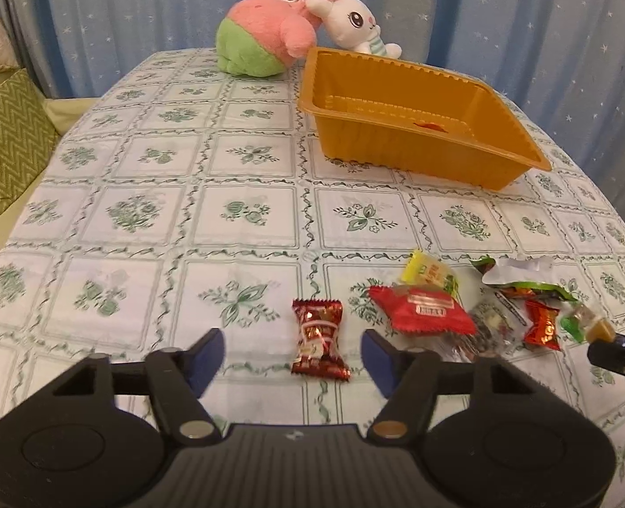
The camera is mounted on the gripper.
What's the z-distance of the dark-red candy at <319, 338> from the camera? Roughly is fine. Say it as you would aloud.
Eighteen centimetres
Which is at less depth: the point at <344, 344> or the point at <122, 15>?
The point at <344, 344>
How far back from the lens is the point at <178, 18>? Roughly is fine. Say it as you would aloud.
Sixty-eight centimetres
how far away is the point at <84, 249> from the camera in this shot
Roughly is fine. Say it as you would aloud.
Twenty-two centimetres
